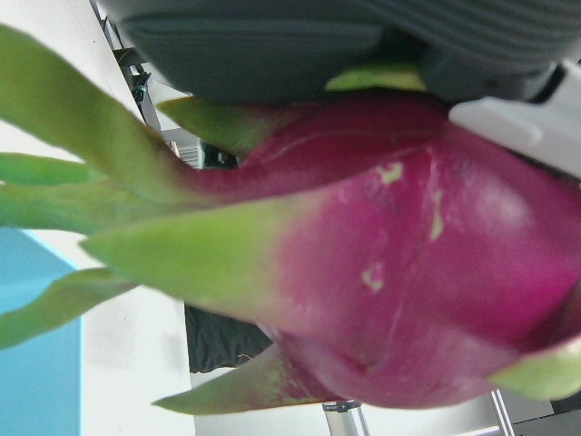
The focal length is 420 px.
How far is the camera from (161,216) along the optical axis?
3.63 inches

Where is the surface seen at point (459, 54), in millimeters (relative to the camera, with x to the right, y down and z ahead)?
(26, -25, 65)

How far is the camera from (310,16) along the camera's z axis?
64mm

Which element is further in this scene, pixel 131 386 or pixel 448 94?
pixel 131 386

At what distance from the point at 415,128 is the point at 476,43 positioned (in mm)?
20

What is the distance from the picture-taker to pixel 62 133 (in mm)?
92

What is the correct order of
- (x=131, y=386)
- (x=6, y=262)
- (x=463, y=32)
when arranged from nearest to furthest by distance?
(x=463, y=32), (x=6, y=262), (x=131, y=386)

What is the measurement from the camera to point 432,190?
0.248ft

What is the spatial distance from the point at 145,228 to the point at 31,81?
40 mm

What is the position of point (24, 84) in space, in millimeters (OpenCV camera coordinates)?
(-56, -28, 87)

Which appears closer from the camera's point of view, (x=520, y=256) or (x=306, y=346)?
(x=520, y=256)

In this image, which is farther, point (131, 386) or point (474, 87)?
point (131, 386)

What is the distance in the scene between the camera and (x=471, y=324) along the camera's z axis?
0.084m

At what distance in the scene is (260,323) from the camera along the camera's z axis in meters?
0.097

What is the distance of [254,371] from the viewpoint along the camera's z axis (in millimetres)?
131

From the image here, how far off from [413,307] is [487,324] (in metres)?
0.016

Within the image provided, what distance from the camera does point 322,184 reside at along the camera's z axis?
81 mm

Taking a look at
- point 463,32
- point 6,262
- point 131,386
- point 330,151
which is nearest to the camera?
point 463,32

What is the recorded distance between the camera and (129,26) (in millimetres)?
73

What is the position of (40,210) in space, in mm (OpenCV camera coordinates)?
(-66, -2, 111)

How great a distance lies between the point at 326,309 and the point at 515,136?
4.8 cm

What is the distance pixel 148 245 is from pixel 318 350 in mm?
46
